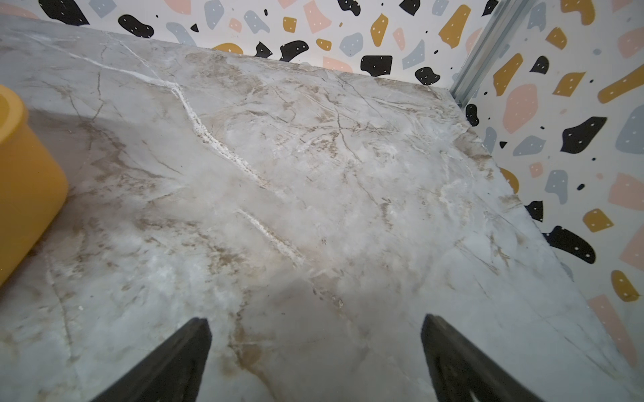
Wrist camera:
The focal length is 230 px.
Between pixel (164, 51) and pixel (151, 99), what's the distance (cm)? Format: JSON
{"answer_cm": 11.7}

Depth order question: does pixel (151, 99) come after pixel (96, 339) going away from the camera? Format: JSON
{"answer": true}

Is it pixel (491, 81) or pixel (66, 333) that's closer to the camera? Format: JSON
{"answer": "pixel (66, 333)"}

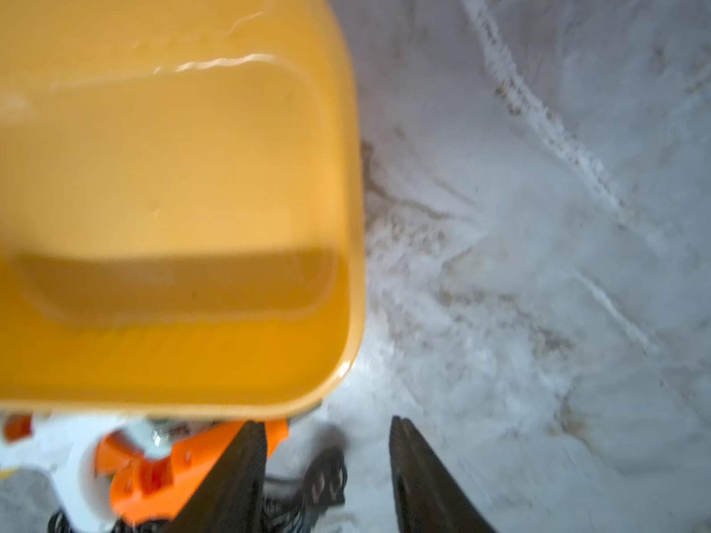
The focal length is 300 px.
Between pixel (48, 204) and pixel (213, 115), what's the distance (cm)? Format: JSON
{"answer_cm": 12.3}

Depth order question: does pixel (213, 115) come after pixel (106, 510) going away from the camera? Format: JSON
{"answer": false}

Is it pixel (297, 484) or pixel (48, 204) that's closer to the camera? Format: JSON
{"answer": "pixel (48, 204)"}

